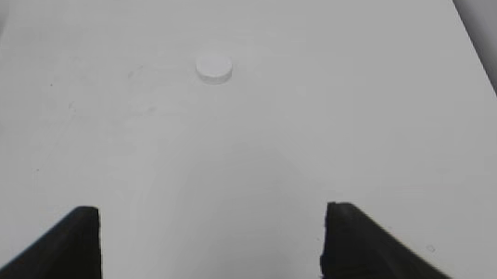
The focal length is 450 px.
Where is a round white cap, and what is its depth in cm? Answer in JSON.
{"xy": [213, 67], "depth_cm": 48.3}
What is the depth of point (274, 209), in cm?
39.0
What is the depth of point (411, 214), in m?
0.395
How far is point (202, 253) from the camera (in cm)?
36.3
